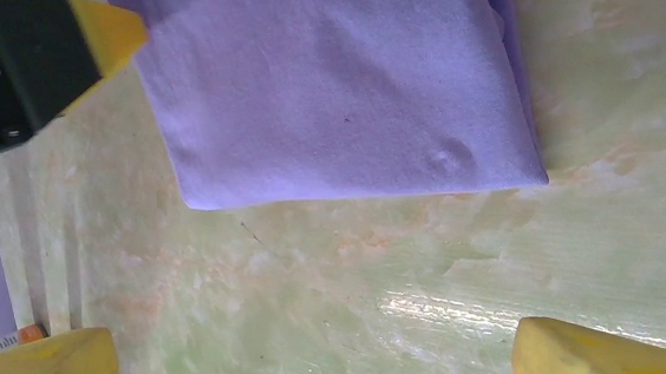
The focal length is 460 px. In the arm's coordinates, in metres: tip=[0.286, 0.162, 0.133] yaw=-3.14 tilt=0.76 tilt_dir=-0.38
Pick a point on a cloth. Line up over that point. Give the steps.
Cloth: pixel (330, 57)
Where the gripper would land: (512, 213)
Error right in the image ≈ -0.066 m
Error up in the image ≈ 0.062 m
Image right, in the arm's axes = (cos(yaw), sin(yaw)) = (cos(-3.14), sin(-3.14)) = (-1.000, -0.002)
Image up, in the arm's axes = (-sin(yaw), cos(yaw)) = (0.002, -1.000)
Move = error right × image right + error up × image up = -0.066 × (-1.000, -0.002) + 0.062 × (0.002, -1.000) = (0.066, -0.062) m
Goal = tip + move = (0.286, 0.162) + (0.066, -0.062) = (0.352, 0.100) m
Length of the move = √(0.066² + (-0.062)²) = 0.091 m
Lined up before moving (within 0.02 m)? 0.091 ≥ 0.02, so no
